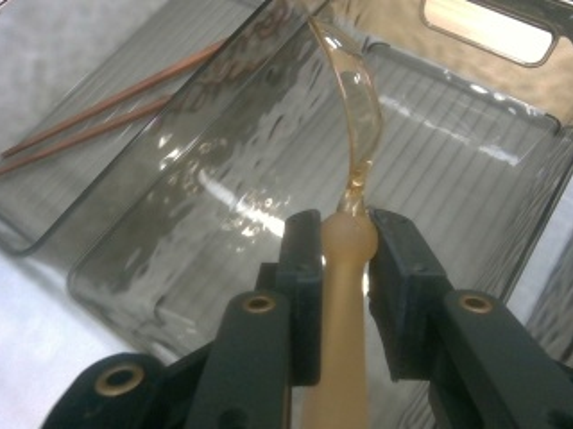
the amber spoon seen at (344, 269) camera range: 84 millimetres.
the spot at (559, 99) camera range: 243 millimetres.
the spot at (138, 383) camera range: 56 millimetres.
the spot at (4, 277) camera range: 262 millimetres.
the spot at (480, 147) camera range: 251 millimetres.
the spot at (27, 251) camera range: 178 millimetres.
